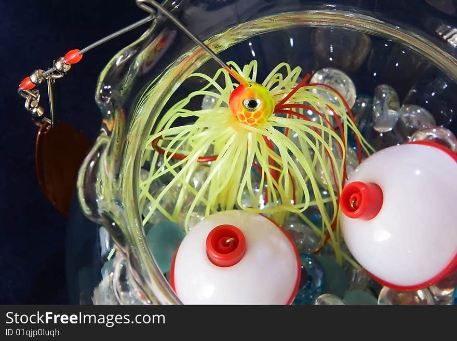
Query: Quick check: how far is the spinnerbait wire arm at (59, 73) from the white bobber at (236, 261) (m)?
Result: 0.073m.
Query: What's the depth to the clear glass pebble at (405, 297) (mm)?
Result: 214mm.
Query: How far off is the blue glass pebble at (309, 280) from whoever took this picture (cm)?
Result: 21.6cm.
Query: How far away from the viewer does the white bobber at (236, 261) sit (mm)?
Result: 194mm.
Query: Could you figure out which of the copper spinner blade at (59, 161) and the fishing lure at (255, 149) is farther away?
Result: The copper spinner blade.
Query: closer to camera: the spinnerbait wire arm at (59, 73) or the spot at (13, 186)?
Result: The spinnerbait wire arm at (59, 73).
